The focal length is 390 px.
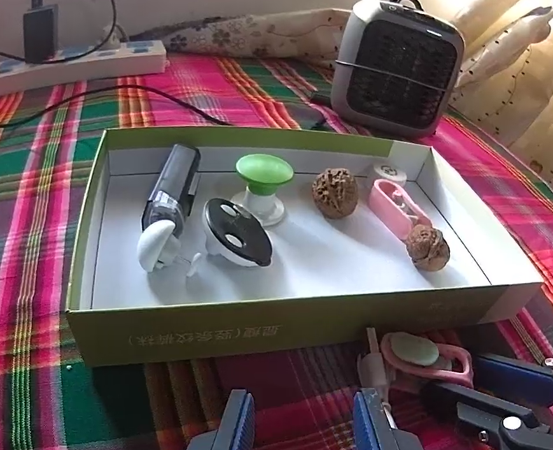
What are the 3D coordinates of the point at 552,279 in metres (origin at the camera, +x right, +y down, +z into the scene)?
(0.219, 0.034, 0.256)

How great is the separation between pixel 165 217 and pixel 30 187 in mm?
122

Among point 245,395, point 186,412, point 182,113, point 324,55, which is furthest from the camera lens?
point 324,55

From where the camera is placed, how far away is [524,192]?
14.74 inches

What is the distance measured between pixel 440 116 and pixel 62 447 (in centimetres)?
40.8

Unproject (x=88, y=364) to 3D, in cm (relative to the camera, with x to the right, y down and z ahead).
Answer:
(-7.7, 5.2, 13.8)

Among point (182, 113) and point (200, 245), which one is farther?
point (182, 113)

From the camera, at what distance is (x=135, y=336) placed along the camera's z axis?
0.13 m

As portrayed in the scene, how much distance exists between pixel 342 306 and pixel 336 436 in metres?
0.05

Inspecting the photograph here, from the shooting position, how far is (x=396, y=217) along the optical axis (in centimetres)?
24.4

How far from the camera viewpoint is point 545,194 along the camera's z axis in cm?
39.4

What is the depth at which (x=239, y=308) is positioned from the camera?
0.450 ft

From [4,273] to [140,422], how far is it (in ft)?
0.38

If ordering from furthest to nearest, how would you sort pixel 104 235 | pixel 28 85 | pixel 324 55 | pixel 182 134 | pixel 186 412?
pixel 324 55, pixel 28 85, pixel 182 134, pixel 104 235, pixel 186 412

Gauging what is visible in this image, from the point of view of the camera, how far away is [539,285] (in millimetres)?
188

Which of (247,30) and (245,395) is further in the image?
(247,30)

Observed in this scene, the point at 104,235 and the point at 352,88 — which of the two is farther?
the point at 352,88

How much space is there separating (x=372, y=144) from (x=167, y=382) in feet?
0.70

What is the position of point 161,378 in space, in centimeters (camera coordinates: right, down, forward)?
(-4.8, 6.1, 14.6)

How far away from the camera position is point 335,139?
270 millimetres

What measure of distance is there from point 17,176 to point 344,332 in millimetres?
242

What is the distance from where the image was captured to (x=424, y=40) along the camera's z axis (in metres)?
0.33

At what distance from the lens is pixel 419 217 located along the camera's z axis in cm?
24.5
